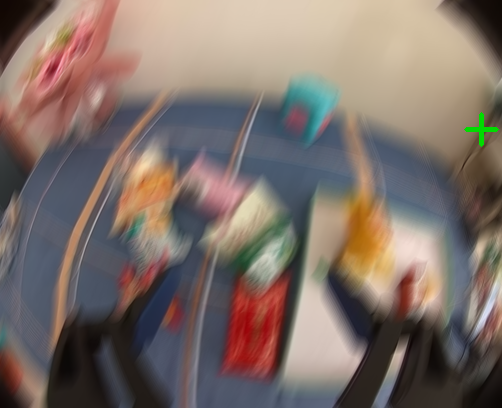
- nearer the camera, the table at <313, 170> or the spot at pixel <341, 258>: The spot at pixel <341, 258>
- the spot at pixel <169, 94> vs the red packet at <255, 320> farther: The spot at pixel <169, 94>
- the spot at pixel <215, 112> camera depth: 13.2 in
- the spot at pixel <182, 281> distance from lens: 8.0 in
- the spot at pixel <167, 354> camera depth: 6.3 in
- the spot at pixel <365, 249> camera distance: 6.4 in
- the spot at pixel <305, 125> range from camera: 11.5 in
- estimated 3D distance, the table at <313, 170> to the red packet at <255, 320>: 8.8 in
